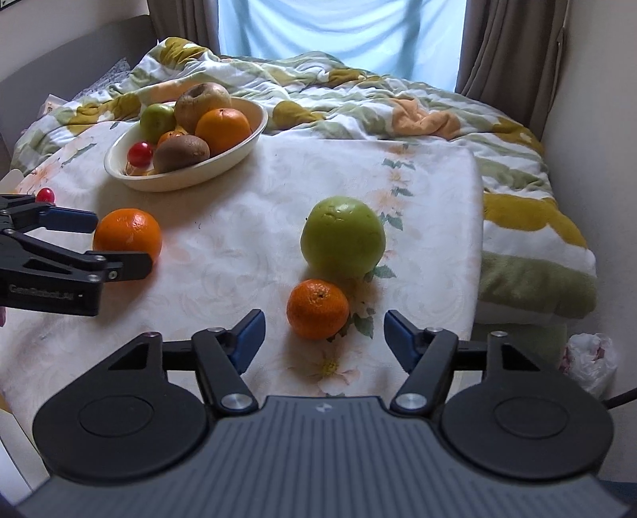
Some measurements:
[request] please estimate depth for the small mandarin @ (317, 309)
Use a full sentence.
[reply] Looking through the camera, the small mandarin @ (317, 309) is about 16.0 cm away.
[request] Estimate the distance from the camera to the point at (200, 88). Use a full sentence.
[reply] In this image, the depth of the point at (200, 88) is roughly 29.9 cm.
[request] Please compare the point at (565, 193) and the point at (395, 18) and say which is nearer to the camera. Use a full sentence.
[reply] Comparing how far the point at (565, 193) and the point at (395, 18) are from the camera, the nearer is the point at (565, 193).
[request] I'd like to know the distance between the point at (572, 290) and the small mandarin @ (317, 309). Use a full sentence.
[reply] Taking depth into account, the point at (572, 290) and the small mandarin @ (317, 309) are 39.8 cm apart.
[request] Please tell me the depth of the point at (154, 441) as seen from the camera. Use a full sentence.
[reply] Relative to the camera, the point at (154, 441) sits at a depth of 3.9 cm.
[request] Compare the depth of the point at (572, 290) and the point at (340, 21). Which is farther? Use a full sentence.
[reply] Between the point at (572, 290) and the point at (340, 21), the greater distance from the camera belongs to the point at (340, 21).
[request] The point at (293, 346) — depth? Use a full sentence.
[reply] Relative to the camera, the point at (293, 346) sits at a depth of 17.1 cm.
